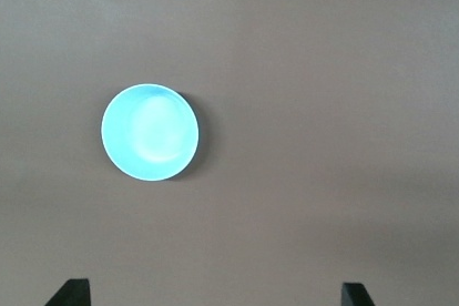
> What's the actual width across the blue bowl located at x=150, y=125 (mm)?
120 millimetres
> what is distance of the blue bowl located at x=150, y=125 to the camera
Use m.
0.558 metres
